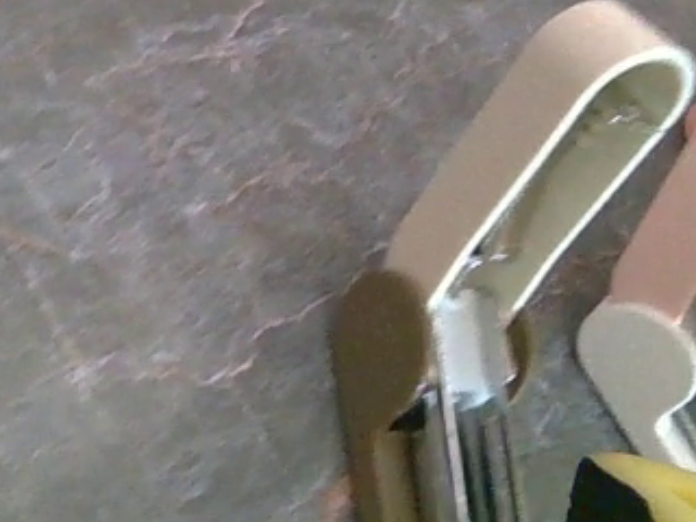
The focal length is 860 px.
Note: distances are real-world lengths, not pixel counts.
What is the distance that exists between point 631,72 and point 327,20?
0.086 meters

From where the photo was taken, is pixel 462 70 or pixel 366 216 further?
pixel 462 70

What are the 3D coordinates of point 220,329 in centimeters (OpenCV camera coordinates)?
(-2.3, 1.2, 15.4)

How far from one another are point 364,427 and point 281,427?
0.015 m

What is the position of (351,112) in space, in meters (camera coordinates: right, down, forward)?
(0.001, -0.034, 0.194)

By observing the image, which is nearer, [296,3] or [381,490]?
[381,490]

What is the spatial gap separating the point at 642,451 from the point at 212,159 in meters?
0.118

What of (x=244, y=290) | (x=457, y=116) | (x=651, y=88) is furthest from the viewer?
(x=457, y=116)

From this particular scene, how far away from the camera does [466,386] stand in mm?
157

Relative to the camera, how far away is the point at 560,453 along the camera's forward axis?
196 mm

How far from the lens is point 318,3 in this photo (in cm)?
20.1

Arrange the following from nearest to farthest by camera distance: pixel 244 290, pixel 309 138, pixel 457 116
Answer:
1. pixel 244 290
2. pixel 309 138
3. pixel 457 116

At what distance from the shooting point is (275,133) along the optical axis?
0.178m

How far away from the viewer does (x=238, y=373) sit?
0.500 ft

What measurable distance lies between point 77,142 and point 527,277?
8.5 cm

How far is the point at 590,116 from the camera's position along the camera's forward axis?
5.54 inches

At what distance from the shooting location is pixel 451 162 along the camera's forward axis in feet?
0.489

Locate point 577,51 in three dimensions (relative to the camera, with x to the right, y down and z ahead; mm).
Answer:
(34, -31, 131)

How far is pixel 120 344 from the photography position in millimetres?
140

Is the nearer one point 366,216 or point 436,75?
point 366,216

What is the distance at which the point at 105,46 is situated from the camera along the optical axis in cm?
15.8

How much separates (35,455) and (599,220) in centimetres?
16.2

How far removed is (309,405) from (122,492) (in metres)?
0.040
